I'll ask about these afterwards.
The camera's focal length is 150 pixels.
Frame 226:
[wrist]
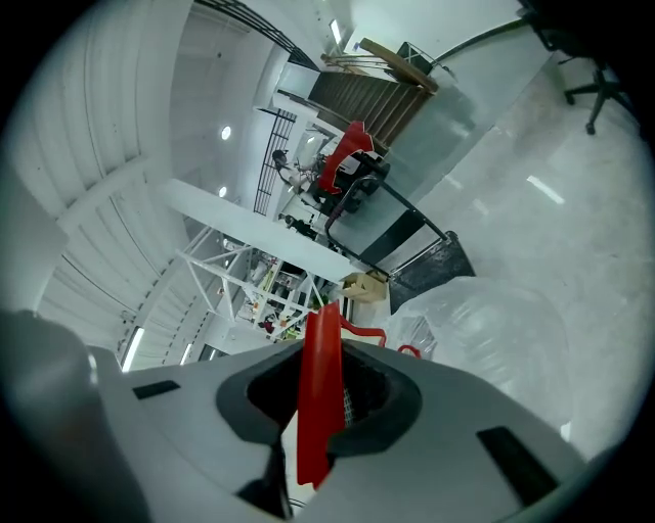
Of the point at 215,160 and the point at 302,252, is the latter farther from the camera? nope
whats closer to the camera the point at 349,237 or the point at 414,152 point at 414,152
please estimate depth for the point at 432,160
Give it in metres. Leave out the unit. 1.02
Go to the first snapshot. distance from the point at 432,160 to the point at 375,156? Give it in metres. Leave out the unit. 1.54
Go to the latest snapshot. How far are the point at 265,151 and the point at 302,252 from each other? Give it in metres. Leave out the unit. 6.85
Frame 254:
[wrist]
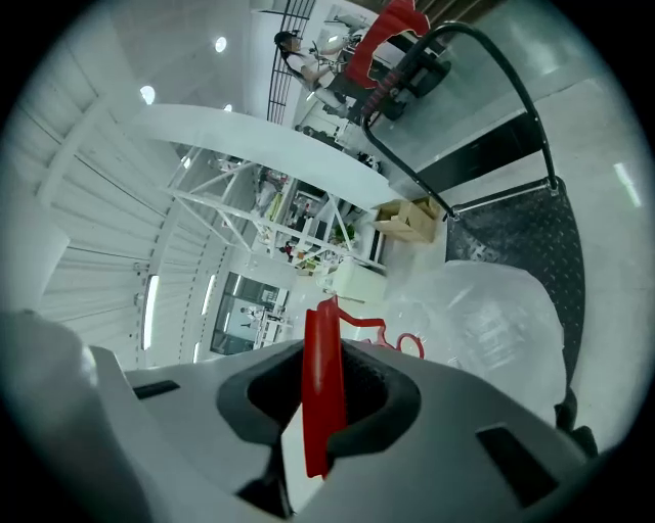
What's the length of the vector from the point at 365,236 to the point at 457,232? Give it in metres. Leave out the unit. 0.90
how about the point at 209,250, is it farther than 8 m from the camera nope
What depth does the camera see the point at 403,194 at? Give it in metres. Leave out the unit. 1.13
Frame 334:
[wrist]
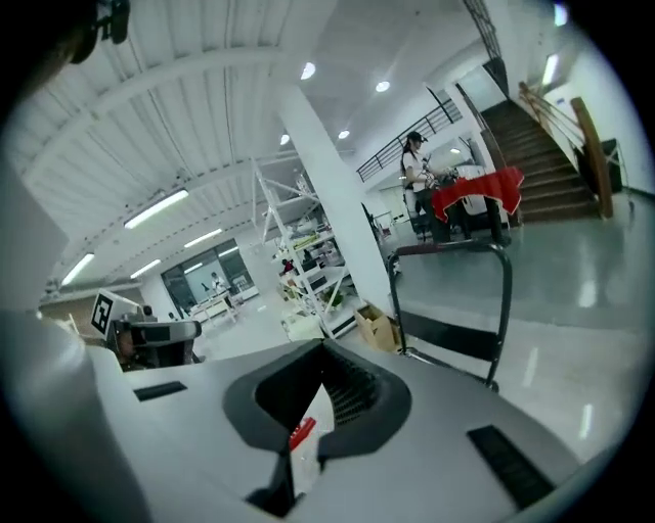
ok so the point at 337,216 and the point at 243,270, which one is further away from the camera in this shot point at 243,270
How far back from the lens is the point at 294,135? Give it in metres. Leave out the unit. 1.20
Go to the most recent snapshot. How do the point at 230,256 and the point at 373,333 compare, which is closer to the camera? point at 373,333
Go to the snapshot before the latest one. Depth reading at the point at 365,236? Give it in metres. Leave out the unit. 1.47
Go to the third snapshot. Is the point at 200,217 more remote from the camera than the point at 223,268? nope
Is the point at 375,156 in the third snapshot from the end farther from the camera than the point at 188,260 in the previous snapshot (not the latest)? nope
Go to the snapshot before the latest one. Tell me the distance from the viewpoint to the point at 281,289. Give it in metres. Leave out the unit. 5.90
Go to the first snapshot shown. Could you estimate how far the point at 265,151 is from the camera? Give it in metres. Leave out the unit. 5.76
